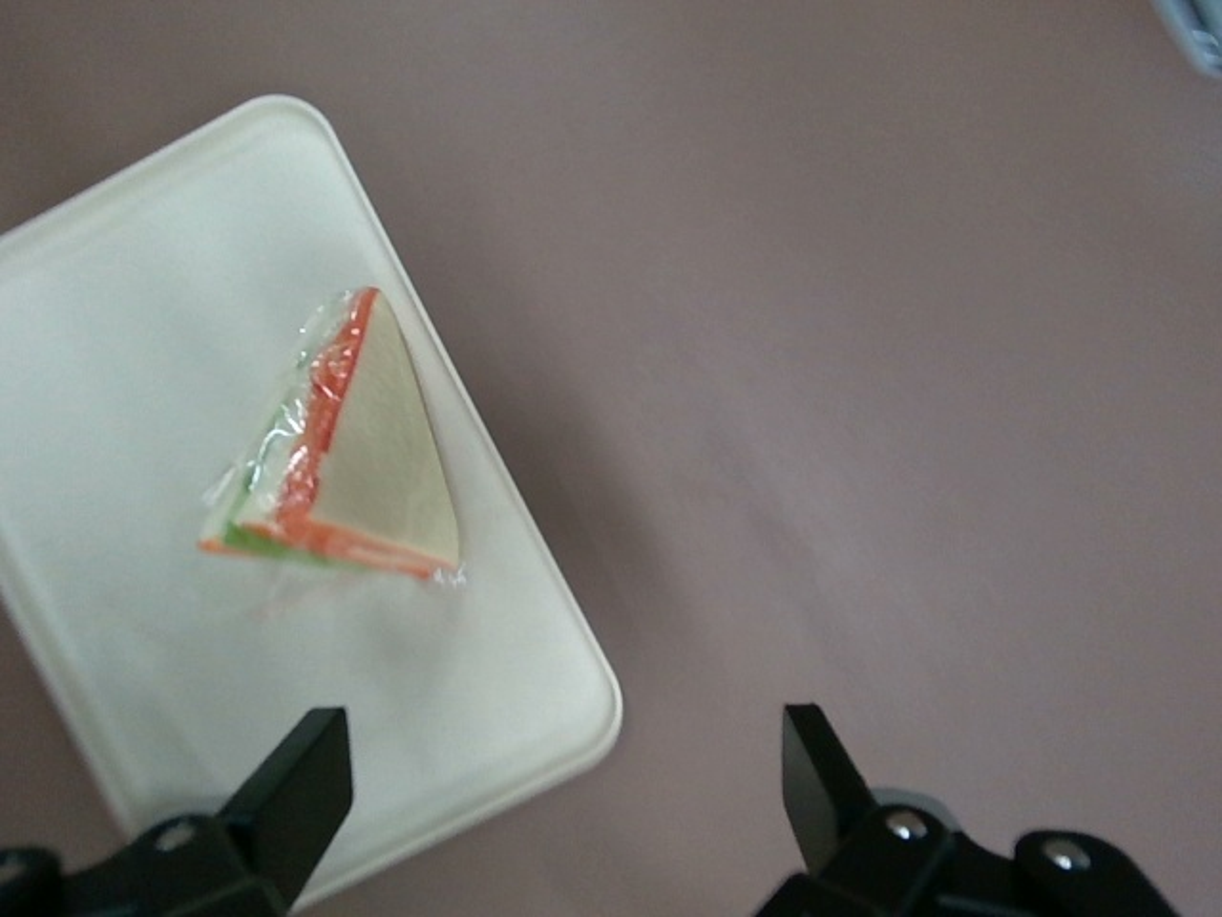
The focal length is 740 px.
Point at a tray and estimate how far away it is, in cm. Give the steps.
Location: (159, 297)
Endpoints: (80, 195), (417, 851)
Size in pixels = √((417 - 80)² + (851 - 195)²) = 737 px
True size ≈ 38.1 cm
Distance = focal length · true size / size in pixels = 740 · 38.1 / 737 = 38.3 cm
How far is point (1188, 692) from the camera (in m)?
0.37
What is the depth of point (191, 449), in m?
0.38
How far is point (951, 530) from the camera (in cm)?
37.1
